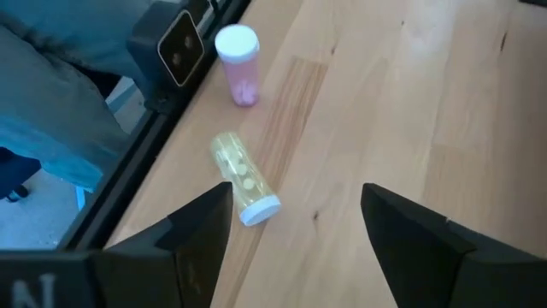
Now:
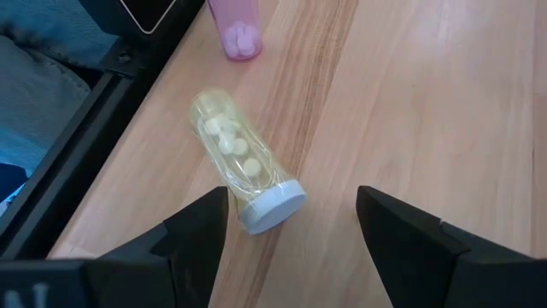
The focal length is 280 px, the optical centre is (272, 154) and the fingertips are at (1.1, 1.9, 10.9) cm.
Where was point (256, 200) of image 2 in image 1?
[251, 206]
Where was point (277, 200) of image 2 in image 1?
[263, 206]
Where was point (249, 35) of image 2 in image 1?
[251, 92]
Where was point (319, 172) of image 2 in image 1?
[290, 190]
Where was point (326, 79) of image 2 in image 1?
[301, 124]
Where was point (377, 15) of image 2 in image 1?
[339, 80]
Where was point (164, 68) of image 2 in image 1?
[188, 107]
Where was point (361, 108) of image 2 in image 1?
[322, 146]
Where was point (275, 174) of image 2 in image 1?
[263, 190]
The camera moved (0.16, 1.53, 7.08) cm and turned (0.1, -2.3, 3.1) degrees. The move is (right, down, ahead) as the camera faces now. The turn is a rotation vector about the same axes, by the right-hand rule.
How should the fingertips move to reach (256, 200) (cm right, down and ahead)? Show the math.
Same point in image 1: (251, 206)
Lens distortion: small
With the camera's turn undone = (251, 206) rotated by (-0.1, 2.3, -3.1) degrees = (265, 207)
Shift in x = 265 - 256 = 9 px, too small to triangulate
Depth ≈ 10.3 cm
Right of the camera = (x - centre x) * depth / focal length = (256 - 272) * 10.3 / 280 = -0.6 cm
Down from the camera = (y - centre y) * depth / focal length = (200 - 154) * 10.3 / 280 = 1.7 cm
From the fingertips = (right, down, depth) - fingertips = (-0.6, 1.7, 10.3) - (1.1, 1.9, 10.9) = (-1.7, -0.2, -0.6) cm
If I closed now, would that point be between the fingertips? yes
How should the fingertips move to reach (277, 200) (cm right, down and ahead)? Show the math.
Same point in image 1: (263, 206)
Lens distortion: small
With the camera's turn undone = (263, 206) rotated by (-0.1, 2.3, -3.1) degrees = (277, 207)
Shift in y = 207 - 200 = 7 px, too small to triangulate
Depth ≈ 10.2 cm
Right of the camera = (x - centre x) * depth / focal length = (277 - 272) * 10.2 / 280 = 0.2 cm
Down from the camera = (y - centre y) * depth / focal length = (200 - 154) * 10.2 / 280 = 1.7 cm
From the fingertips = (right, down, depth) - fingertips = (0.2, 1.7, 10.2) - (1.1, 1.9, 10.9) = (-0.9, -0.2, -0.7) cm
If I closed now, would that point be between the fingertips? yes
